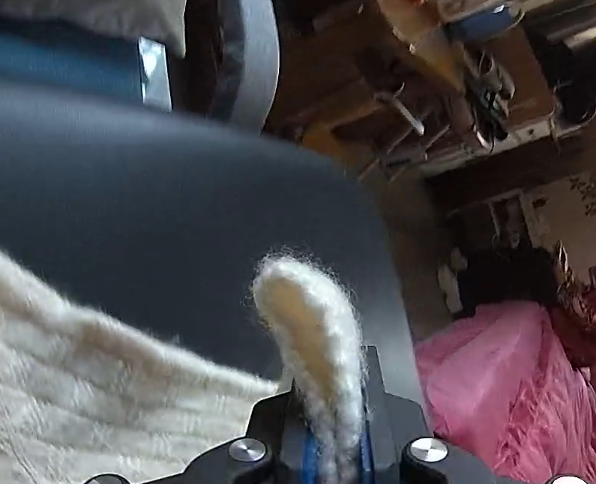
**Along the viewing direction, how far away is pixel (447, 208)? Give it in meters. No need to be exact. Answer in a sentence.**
Pixel (447, 208) is at a depth of 2.5 meters.

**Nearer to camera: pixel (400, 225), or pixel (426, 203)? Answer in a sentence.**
Of pixel (426, 203) and pixel (400, 225), the one nearer the lens is pixel (400, 225).

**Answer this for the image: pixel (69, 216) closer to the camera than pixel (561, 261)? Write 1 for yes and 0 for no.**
1

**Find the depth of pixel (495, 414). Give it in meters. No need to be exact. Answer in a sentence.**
Pixel (495, 414) appears at a camera distance of 1.0 meters.

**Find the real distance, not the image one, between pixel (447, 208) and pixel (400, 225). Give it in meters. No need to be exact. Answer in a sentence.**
The 3D distance between pixel (447, 208) and pixel (400, 225) comes to 0.7 meters.

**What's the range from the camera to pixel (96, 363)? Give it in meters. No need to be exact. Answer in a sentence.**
Pixel (96, 363) appears at a camera distance of 0.2 meters.

